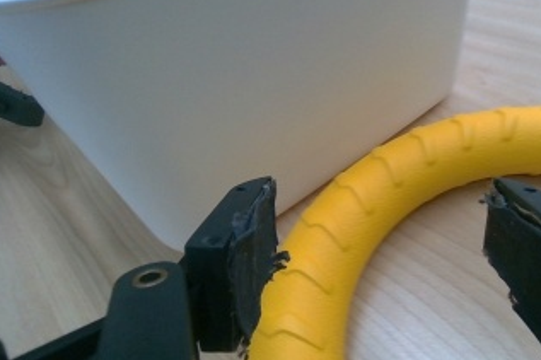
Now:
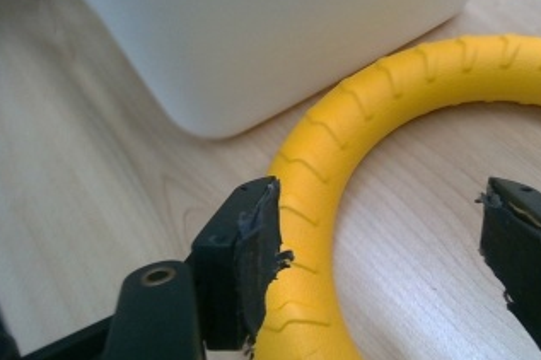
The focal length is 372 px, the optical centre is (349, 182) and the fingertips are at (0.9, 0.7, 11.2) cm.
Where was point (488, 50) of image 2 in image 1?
[487, 125]
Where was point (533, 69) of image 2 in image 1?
[537, 137]
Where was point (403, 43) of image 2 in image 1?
[396, 131]
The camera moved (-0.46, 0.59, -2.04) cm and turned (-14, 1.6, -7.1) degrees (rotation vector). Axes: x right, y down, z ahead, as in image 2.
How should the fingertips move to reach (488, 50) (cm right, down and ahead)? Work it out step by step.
In image 1: (487, 125)
Lens distortion: small
Corrected for the turn = (487, 125) rotated by (14, -1.6, 7.1) degrees = (496, 46)
Shift in x = 496 - 488 = 8 px, too small to triangulate
Depth ~ 21.9 cm
Right of the camera = (x - centre x) * depth / focal length = (488 - 349) * 21.9 / 372 = 8.2 cm
Down from the camera = (y - centre y) * depth / focal length = (50 - 182) * 21.9 / 372 = -7.8 cm
From the fingertips = (right, down, depth) - fingertips = (8.2, -7.8, 21.9) - (0.9, 0.7, 11.2) = (7.3, -8.5, 10.7) cm
Is that point where the fingertips would close? no
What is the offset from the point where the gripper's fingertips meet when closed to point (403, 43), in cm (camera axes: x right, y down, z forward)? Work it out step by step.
In image 1: (396, 131)
Lens distortion: small
Corrected for the turn = (396, 131) rotated by (14, -1.6, 7.1) degrees = (400, 40)
Shift in x = 400 - 403 = -3 px, too small to triangulate
Depth ~ 26.9 cm
Right of the camera = (x - centre x) * depth / focal length = (403 - 349) * 26.9 / 372 = 3.9 cm
Down from the camera = (y - centre y) * depth / focal length = (43 - 182) * 26.9 / 372 = -10.1 cm
From the fingertips = (right, down, depth) - fingertips = (3.9, -10.1, 26.9) - (0.9, 0.7, 11.2) = (3.0, -10.8, 15.7) cm
Is that point where the fingertips would close? no
